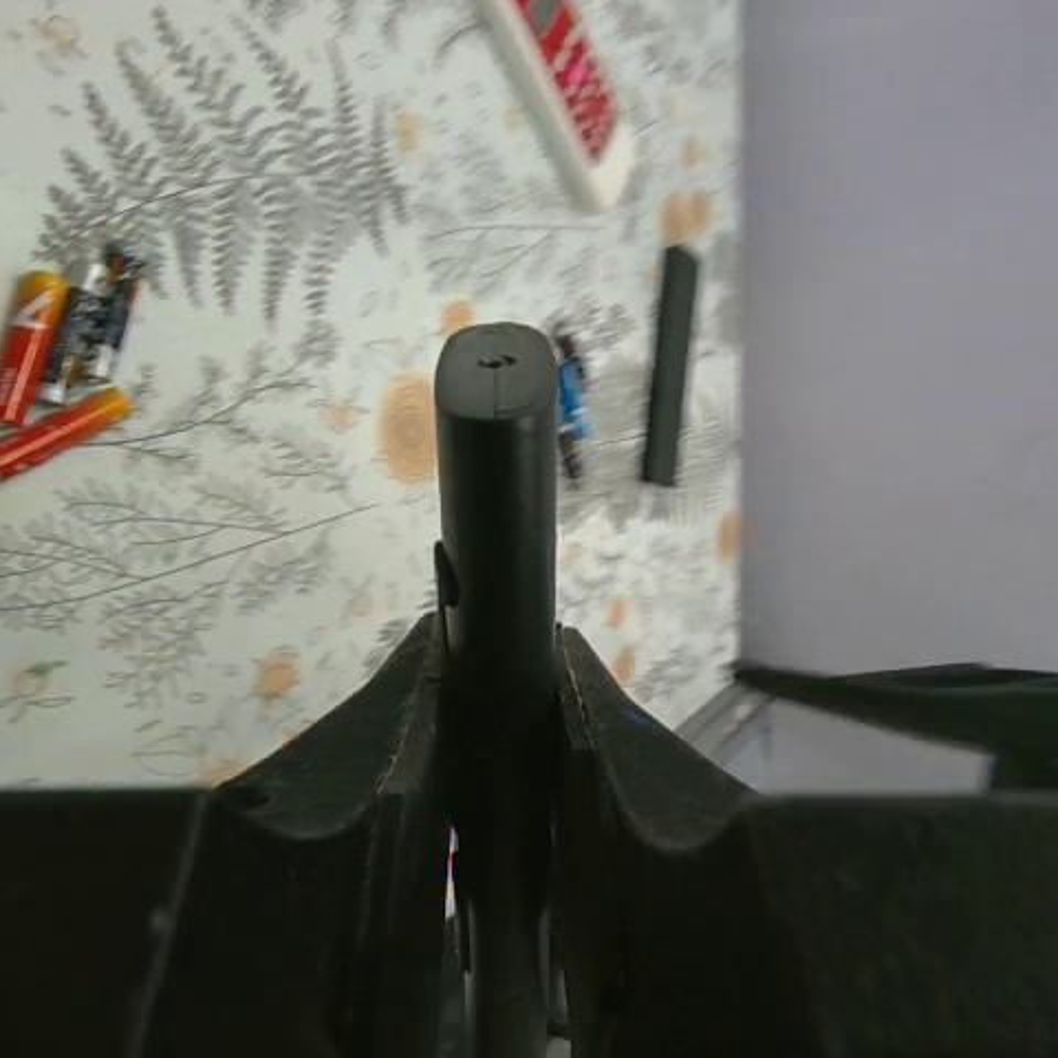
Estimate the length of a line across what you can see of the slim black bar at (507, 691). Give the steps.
Real size ≈ 1.3 cm
Edge pixels: (446, 691), (554, 691)
Size in the image = 554 - 446 = 108 px
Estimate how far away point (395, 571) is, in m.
0.368
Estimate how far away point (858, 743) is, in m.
0.731
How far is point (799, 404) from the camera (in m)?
0.683
